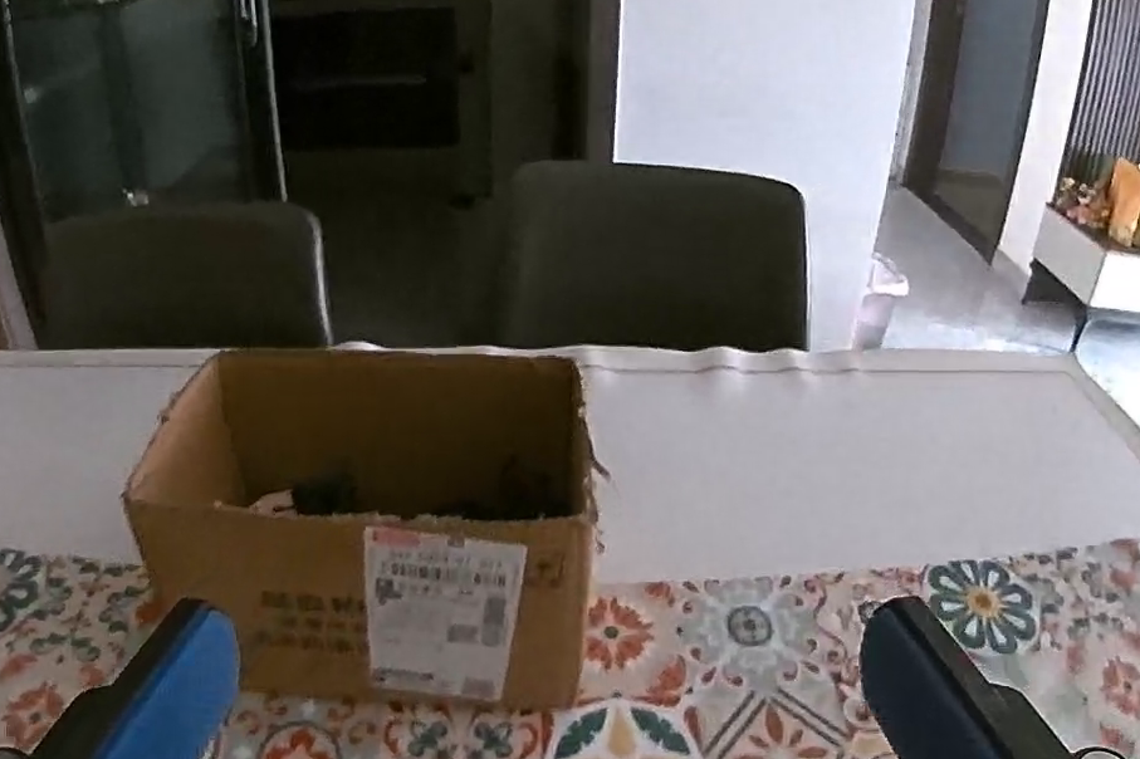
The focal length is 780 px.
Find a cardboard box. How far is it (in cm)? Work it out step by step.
Position in the image: (427, 435)
Opposite edges: (354, 698), (364, 352)
Span in pixels = √((364 − 354)² + (698 − 352)²) = 346 px
Physical span ≈ 20.6 cm
Depth = focal length × physical span / span in pixels = 780 × 20.6 / 346 = 46.4 cm
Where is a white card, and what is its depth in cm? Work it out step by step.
Position in the image: (443, 600)
Opposite edges: (366, 606), (514, 625)
Span in pixels = √((514 − 366)² + (625 − 606)²) = 149 px
Physical span ≈ 7.5 cm
Depth = focal length × physical span / span in pixels = 780 × 7.5 / 149 = 39.3 cm
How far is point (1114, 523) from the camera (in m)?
0.544
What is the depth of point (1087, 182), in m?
2.254
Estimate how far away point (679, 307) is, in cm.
90.6
